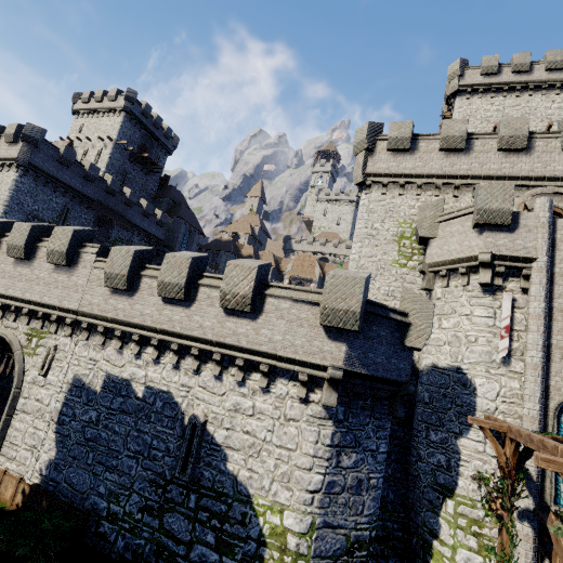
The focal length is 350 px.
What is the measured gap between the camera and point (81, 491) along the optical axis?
14.1m

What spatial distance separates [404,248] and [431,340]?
226 inches

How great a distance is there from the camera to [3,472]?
15285 millimetres

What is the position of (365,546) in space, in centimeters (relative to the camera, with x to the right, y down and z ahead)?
(290, 912, 1207)

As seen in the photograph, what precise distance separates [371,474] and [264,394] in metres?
4.74

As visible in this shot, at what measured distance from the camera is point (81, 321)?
52.3ft

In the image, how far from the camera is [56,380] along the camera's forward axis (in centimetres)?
1594

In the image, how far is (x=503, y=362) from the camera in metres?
14.1

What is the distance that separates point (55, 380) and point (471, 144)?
82.1 ft

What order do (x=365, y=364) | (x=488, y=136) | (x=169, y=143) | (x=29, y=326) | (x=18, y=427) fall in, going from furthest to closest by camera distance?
1. (x=169, y=143)
2. (x=488, y=136)
3. (x=29, y=326)
4. (x=18, y=427)
5. (x=365, y=364)

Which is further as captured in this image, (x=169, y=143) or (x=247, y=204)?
(x=247, y=204)

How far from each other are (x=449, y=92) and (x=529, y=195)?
22528mm

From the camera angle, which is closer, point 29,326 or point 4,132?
point 29,326

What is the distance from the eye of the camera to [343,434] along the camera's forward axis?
39.7ft

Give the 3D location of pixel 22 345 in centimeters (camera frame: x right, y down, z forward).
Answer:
(-1275, 317, 1719)

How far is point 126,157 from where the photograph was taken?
48.8 m

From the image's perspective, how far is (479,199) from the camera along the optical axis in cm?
1507

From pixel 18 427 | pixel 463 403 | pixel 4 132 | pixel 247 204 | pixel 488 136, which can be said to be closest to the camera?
pixel 463 403

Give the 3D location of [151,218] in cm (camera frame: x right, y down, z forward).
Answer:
(-1754, -854, 4665)

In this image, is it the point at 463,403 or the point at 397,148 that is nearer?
the point at 463,403

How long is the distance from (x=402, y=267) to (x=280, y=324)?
397 inches

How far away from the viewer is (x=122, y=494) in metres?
13.5

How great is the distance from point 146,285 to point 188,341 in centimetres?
335
